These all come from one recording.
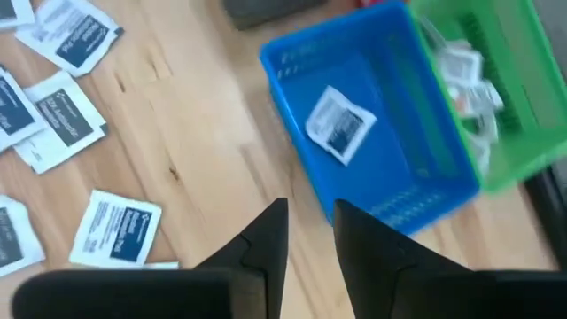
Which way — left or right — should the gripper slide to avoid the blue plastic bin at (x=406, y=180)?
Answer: left
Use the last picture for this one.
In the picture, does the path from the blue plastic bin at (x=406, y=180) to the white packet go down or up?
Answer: up
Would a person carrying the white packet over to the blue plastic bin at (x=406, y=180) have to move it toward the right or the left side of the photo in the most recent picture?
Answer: right
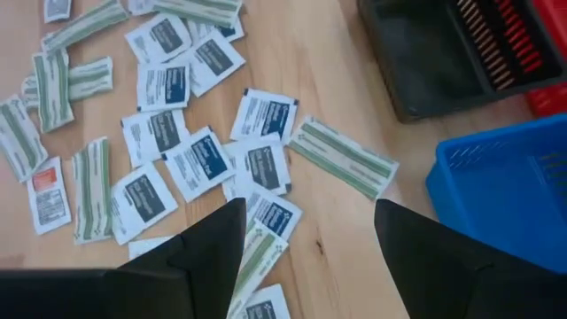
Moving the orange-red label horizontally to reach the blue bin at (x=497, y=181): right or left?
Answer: right
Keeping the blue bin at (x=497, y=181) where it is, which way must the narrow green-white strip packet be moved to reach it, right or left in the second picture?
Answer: right
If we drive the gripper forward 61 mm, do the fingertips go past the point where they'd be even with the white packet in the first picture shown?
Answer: nope
